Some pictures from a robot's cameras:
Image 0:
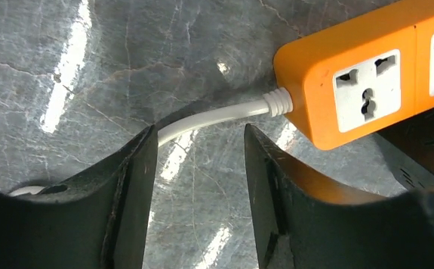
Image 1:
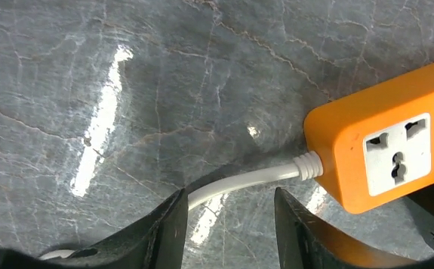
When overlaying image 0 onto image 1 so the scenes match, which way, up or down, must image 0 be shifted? down
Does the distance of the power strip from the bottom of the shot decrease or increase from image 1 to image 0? increase
